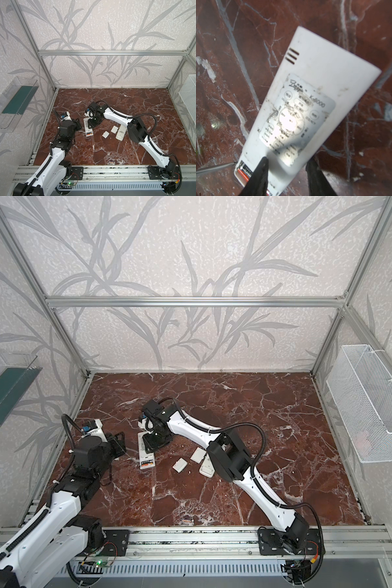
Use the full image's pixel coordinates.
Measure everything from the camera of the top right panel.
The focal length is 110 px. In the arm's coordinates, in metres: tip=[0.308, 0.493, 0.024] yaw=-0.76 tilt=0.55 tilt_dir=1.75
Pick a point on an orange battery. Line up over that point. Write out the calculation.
Orange battery: at (245, 176)
Spot straight below the gripper: (284, 161)
Gap right in the picture ≈ -0.042 m
Gap up in the picture ≈ -0.024 m
Picture right, in the arm's axes = (cos(yaw), sin(yaw)) = (cos(-0.76), sin(-0.76)) = (0.725, -0.689)
Picture up, in the arm's axes = (-sin(yaw), cos(yaw)) = (0.689, 0.725)
Move = gap right * picture right + gap up * picture up = -0.042 * (0.725, -0.689) + (-0.024) * (0.689, 0.725) = (-0.047, 0.012) m
Target = tip + move = (0.308, 0.493) + (-0.047, 0.012) = (0.261, 0.505) m
Length of the move = sqrt((-0.047)^2 + 0.012^2) = 0.049 m
Already lined up (within 0.02 m)? 0.049 >= 0.02, so no
